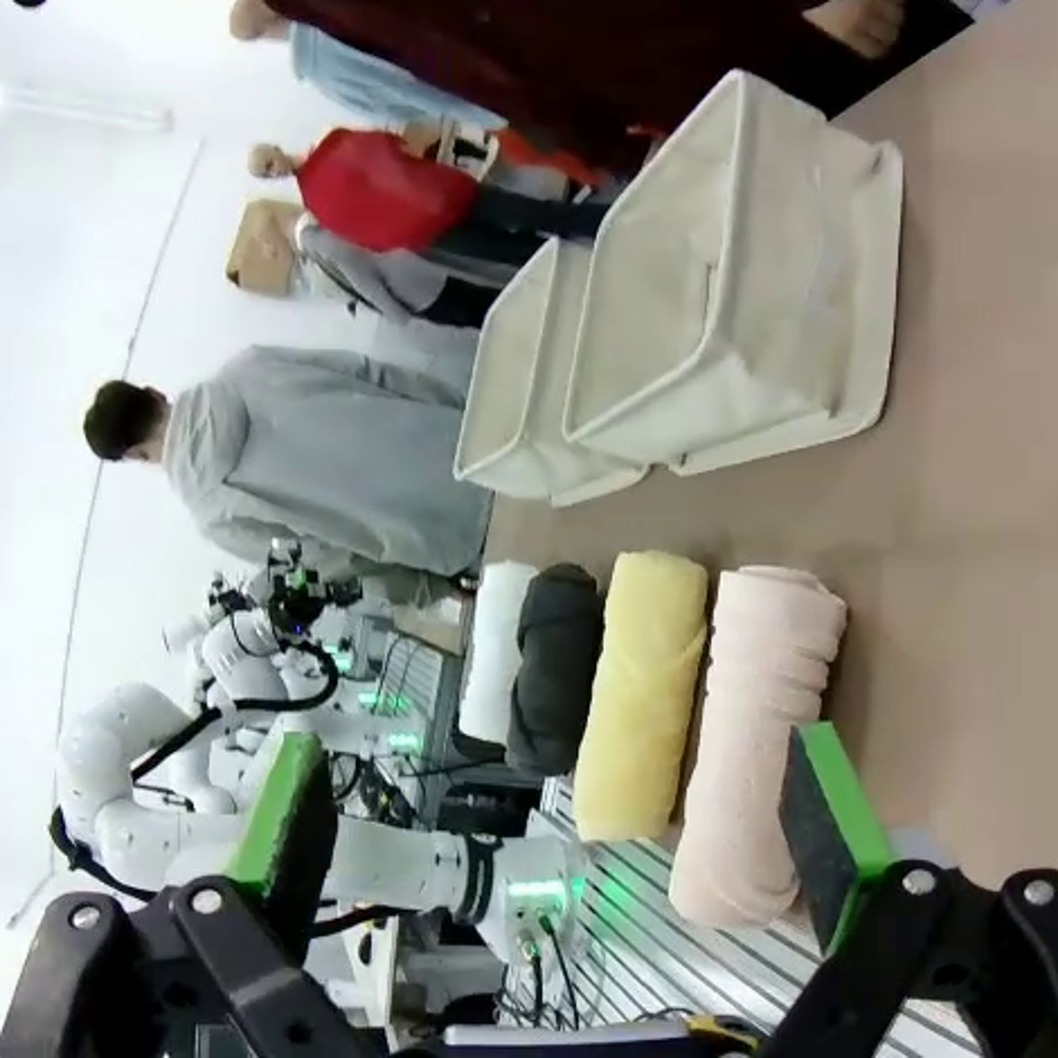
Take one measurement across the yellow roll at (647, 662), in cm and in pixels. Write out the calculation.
True span ≈ 21.9 cm
Edges: (617, 837), (667, 553)
Apparent span = √((667 − 617)² + (837 − 553)²) = 288 px
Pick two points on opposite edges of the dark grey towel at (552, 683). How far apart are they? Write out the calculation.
True span ≈ 20.9 cm
Edges: (540, 772), (569, 565)
Apparent span = √((569 − 540)² + (772 − 565)²) = 209 px
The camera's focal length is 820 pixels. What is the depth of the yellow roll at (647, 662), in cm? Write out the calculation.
Distance from the camera = focal length × true span ÷ apparent span = 820 × 21.9 ÷ 288 = 62.4 cm
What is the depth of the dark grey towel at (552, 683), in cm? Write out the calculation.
Distance from the camera = focal length × true span ÷ apparent span = 820 × 20.9 ÷ 209 = 82.0 cm
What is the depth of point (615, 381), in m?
0.713
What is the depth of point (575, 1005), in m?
0.976
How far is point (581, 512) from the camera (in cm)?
94.3
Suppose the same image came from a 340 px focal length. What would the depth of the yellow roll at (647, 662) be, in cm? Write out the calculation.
Distance from the camera = focal length × true span ÷ apparent span = 340 × 21.9 ÷ 288 = 25.9 cm
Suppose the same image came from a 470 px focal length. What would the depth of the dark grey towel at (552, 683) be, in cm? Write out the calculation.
Distance from the camera = focal length × true span ÷ apparent span = 470 × 20.9 ÷ 209 = 47.0 cm
